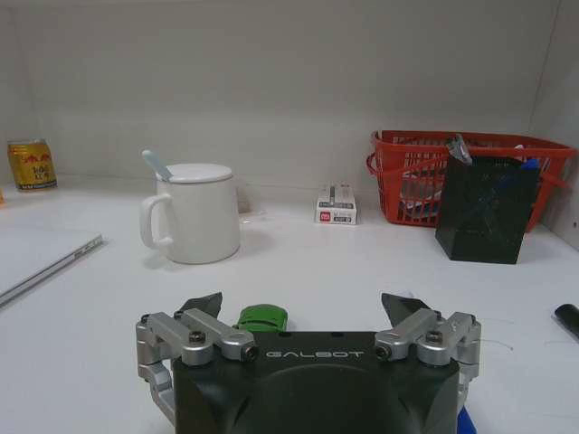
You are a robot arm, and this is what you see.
Question: Which is farther away in this picture, pixel (54, 78) or pixel (206, 269)? Format: JSON
Answer: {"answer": "pixel (54, 78)"}

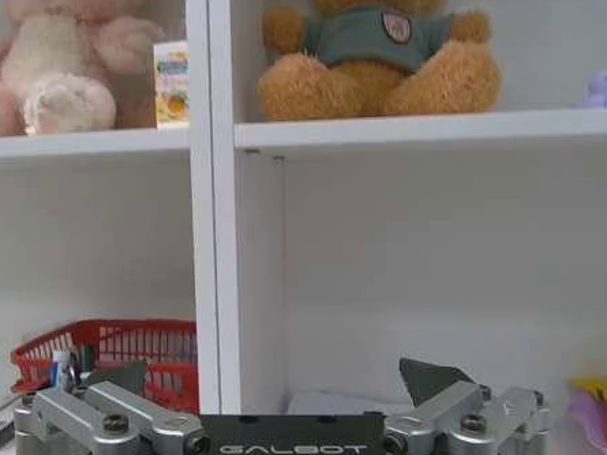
Question: Which is farther away in this picture, pixel (555, 138) or pixel (288, 395)? Format: JSON
Answer: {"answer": "pixel (288, 395)"}

